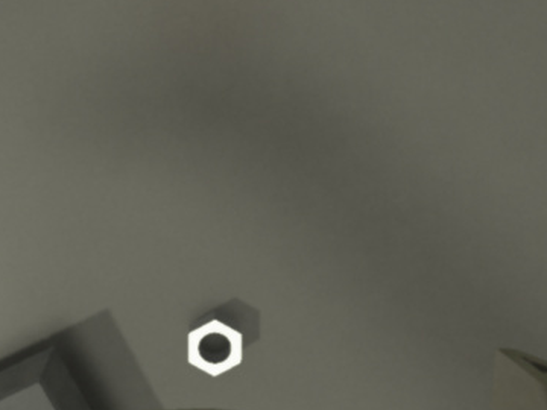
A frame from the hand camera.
[INFO] depth at the surface at column 467, row 386: 29.4 centimetres
[INFO] the surface at column 251, row 132 depth from viewpoint: 26.9 centimetres
[INFO] the nut at column 218, row 359 camera depth: 28.0 centimetres
[INFO] measured depth of the surface at column 289, row 113: 26.8 centimetres
